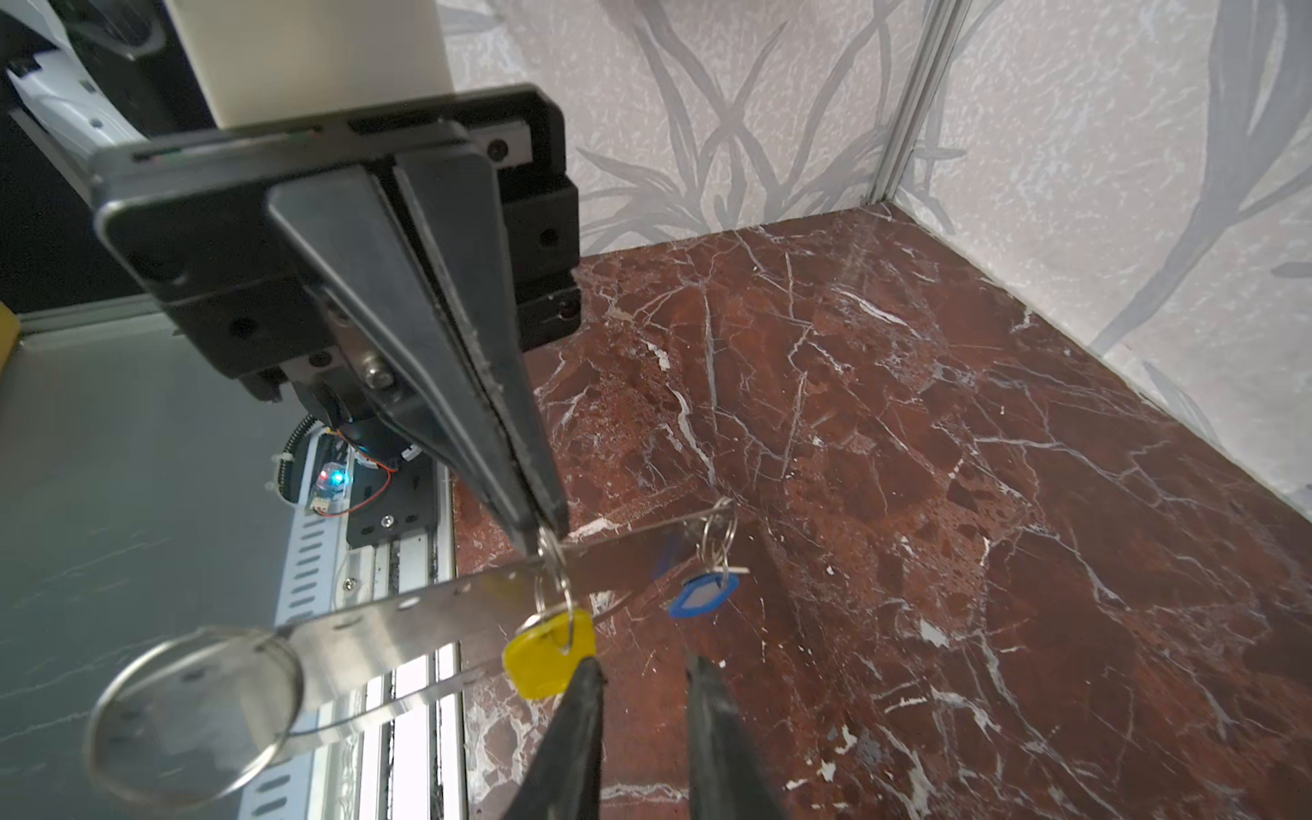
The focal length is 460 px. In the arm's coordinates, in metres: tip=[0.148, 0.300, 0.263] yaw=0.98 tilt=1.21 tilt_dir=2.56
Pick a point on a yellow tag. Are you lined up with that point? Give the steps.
Yellow tag: at (540, 664)
Going straight down, the gripper lands at: (638, 802)
Offset right in the image ~ -0.022 m
Offset up in the image ~ 0.007 m
Image right, in the arm's axes = (cos(yaw), sin(yaw)) = (cos(0.98), sin(0.98)) = (0.557, 0.830)
Image up, in the arm's axes = (-sin(yaw), cos(yaw)) = (-0.830, 0.557)
Move = offset right * image right + offset up * image up = -0.022 * (0.557, 0.830) + 0.007 * (-0.830, 0.557) = (-0.018, -0.014) m
Target = tip + move = (0.148, 0.300) + (-0.018, -0.014) = (0.130, 0.286) m
Length of the move = sqrt((-0.018)**2 + (-0.014)**2) = 0.023 m
Lined up (within 0.02 m)? 0.023 >= 0.02, so no
